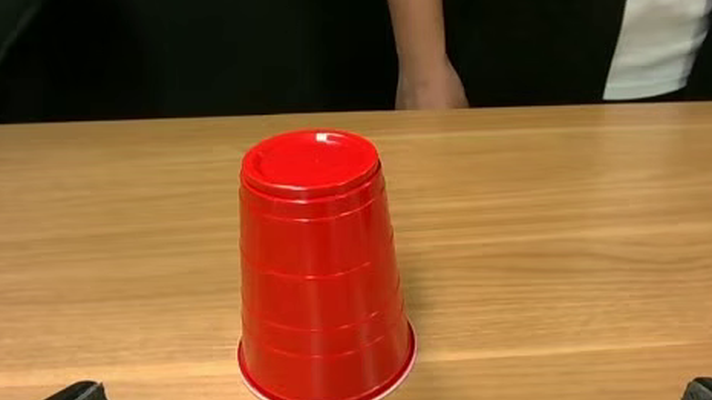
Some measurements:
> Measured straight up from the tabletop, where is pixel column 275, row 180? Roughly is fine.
11 centimetres.
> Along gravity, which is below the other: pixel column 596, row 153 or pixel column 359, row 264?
Pixel column 596, row 153.
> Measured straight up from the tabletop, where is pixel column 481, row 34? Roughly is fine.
6 centimetres.
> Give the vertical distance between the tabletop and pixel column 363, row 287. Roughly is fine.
6 centimetres.
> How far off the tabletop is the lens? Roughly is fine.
23 centimetres.
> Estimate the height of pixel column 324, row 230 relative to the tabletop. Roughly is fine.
9 centimetres.
